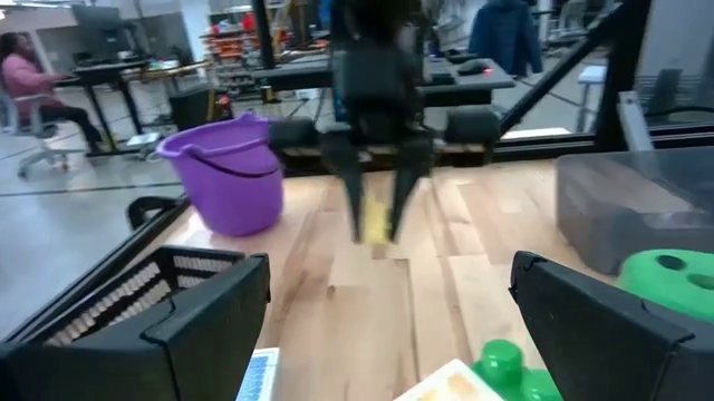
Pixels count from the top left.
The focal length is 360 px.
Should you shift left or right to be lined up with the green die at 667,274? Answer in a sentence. Aligning the TCP with the green die at 667,274 requires a shift to the right.
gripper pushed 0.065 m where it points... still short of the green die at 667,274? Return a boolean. true
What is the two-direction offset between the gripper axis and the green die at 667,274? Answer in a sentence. To center the green die at 667,274 on the tool axis, the gripper moves 0.188 m to the right and 0.066 m down.
